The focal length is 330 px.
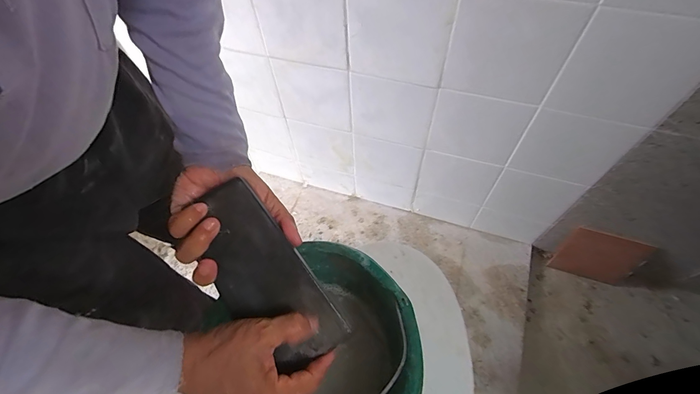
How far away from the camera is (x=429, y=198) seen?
104.9cm

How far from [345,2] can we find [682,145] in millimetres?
693

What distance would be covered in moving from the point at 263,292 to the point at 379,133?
0.646m

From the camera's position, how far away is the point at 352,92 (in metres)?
0.796

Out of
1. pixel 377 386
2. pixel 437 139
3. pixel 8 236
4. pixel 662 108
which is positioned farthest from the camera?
pixel 437 139

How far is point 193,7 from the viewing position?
30.1 centimetres

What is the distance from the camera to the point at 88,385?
23.2cm

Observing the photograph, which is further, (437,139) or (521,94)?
(437,139)

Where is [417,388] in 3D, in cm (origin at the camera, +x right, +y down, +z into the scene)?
(7.2, 20.6, 36.1)

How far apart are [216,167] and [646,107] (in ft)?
2.401

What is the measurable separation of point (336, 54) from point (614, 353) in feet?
3.429

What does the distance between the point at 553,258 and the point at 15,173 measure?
1.206 metres

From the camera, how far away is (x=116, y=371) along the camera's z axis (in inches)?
9.49

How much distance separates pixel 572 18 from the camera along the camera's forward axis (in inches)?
20.17

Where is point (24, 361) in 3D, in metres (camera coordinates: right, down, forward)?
(-0.214, 0.108, 0.219)

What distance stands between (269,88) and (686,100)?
0.839 meters

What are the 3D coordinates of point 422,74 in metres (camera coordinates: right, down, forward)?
(0.150, -0.255, 0.694)

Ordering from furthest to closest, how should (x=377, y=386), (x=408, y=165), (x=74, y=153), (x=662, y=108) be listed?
(x=408, y=165) > (x=662, y=108) > (x=377, y=386) > (x=74, y=153)

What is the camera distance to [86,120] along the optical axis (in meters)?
0.274

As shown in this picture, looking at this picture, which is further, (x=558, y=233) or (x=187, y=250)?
(x=558, y=233)

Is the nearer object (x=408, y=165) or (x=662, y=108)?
(x=662, y=108)

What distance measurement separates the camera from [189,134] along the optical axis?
33.2cm

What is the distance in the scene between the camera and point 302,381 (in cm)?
28.6
